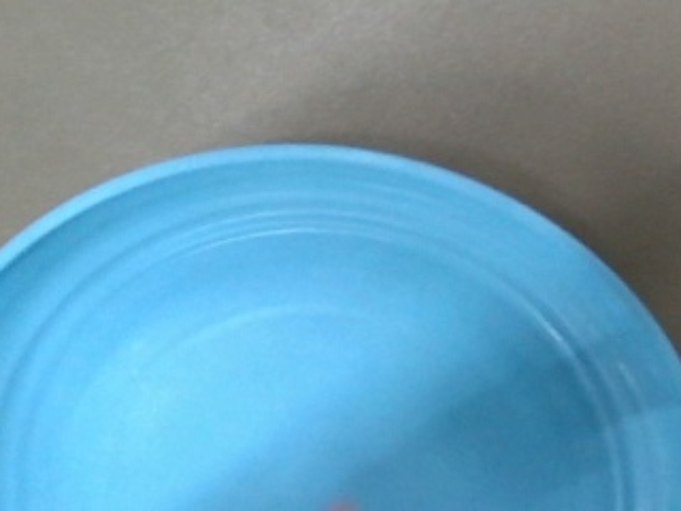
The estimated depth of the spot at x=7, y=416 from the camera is 20 centimeters.
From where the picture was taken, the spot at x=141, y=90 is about 20 centimeters away.
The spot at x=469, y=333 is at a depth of 20 centimeters.
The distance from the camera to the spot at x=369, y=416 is 20 centimeters.
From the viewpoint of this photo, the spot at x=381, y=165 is 17 centimeters away.
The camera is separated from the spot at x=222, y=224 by 19 centimeters.
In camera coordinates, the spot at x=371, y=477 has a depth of 21 centimeters.
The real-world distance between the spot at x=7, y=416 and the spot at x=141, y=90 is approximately 8 centimeters.
